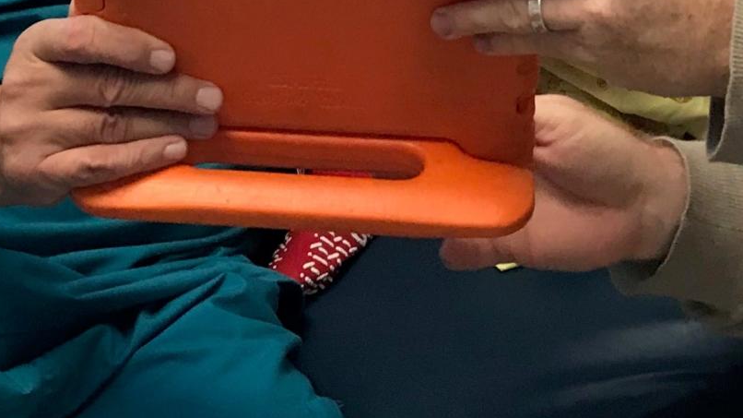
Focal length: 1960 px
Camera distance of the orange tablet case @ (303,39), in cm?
120.1 cm
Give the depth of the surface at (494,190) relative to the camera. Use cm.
120.3 cm
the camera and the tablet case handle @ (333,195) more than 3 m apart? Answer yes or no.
no
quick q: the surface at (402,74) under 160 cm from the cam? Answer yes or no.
yes
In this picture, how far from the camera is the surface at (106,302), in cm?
143.2 cm
